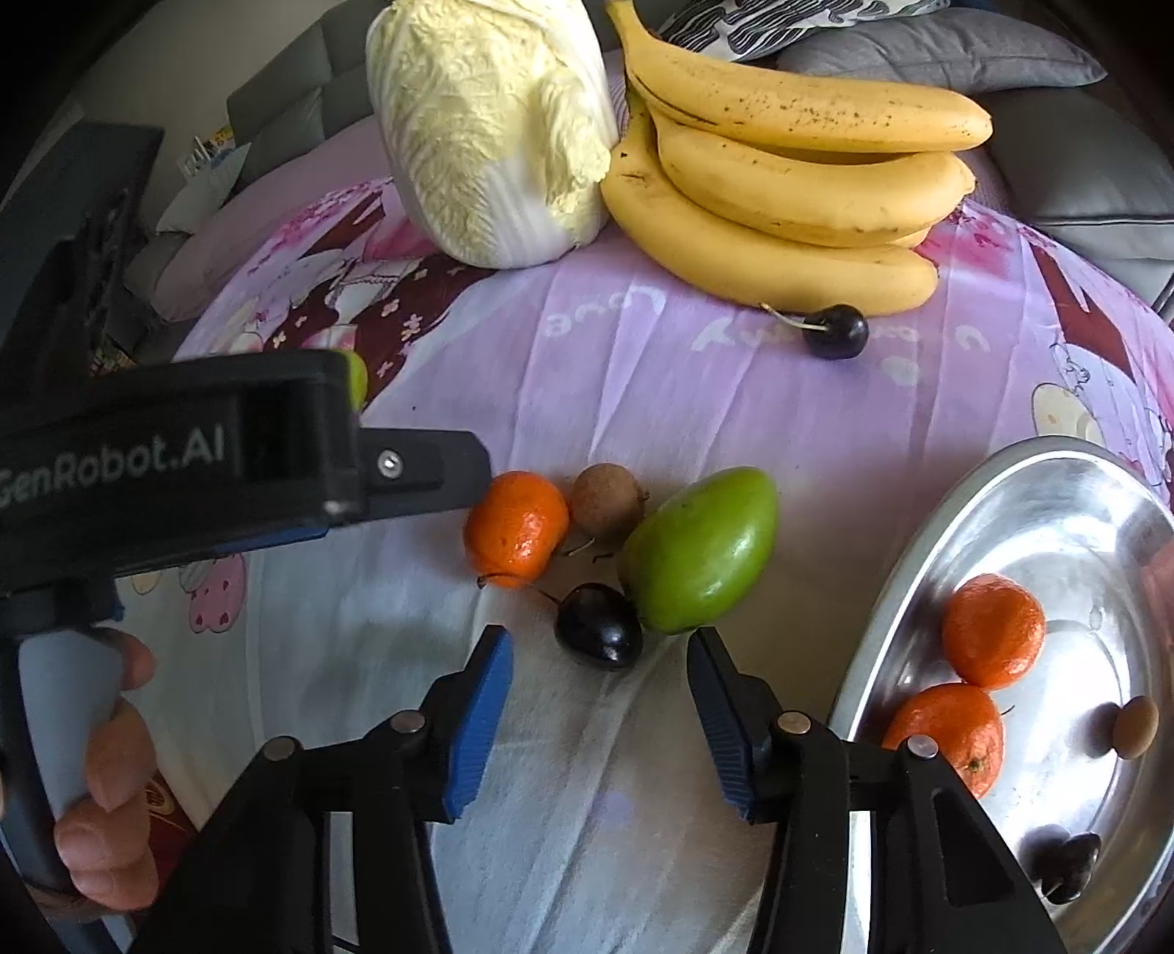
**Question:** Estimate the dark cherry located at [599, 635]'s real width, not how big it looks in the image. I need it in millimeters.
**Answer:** 27 millimeters

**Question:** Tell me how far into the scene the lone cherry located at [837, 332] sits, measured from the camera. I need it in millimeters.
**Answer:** 142 millimeters

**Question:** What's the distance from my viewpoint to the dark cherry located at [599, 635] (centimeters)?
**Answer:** 12.2 centimeters

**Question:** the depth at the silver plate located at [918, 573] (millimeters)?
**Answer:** 95 millimeters

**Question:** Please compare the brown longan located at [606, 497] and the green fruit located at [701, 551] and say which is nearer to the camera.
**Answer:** The green fruit

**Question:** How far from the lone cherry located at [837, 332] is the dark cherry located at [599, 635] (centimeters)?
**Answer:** 13.8 centimeters

